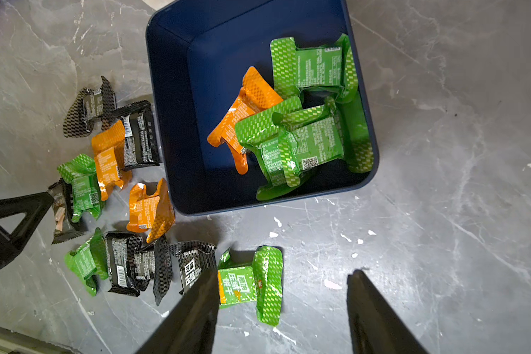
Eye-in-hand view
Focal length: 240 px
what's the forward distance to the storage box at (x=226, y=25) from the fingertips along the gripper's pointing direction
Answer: 23.4 centimeters.
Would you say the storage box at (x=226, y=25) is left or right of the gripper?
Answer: Left.
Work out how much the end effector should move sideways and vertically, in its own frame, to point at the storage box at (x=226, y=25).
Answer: Left 5.8 centimeters, then up 8.1 centimeters.
